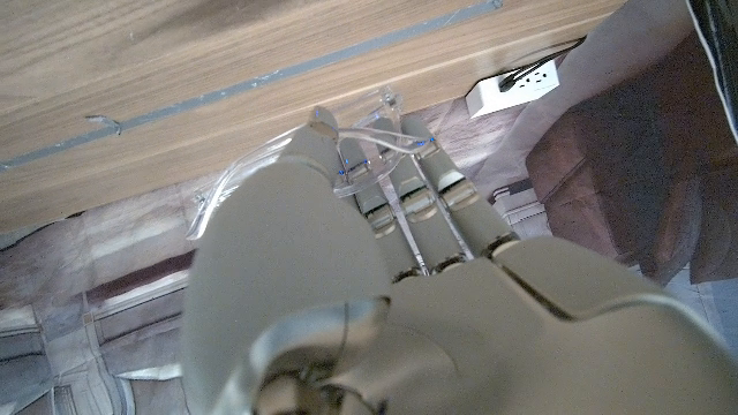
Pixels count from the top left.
<question>does the point at (136, 248) sit further than 100 cm away from the lens
True or false?</question>
<answer>False</answer>
<question>Tell me the distance from the viewpoint to the point at (665, 121). [centimetres]</question>
<answer>48.6</answer>
<question>If you measured from the camera, would the point at (141, 387) or the point at (656, 210) be closer?</question>
<answer>point at (656, 210)</answer>
<question>How far would I have to move to get from the point at (610, 75) to the point at (512, 111) in a straight line in centimetres?</question>
<answer>17.9</answer>
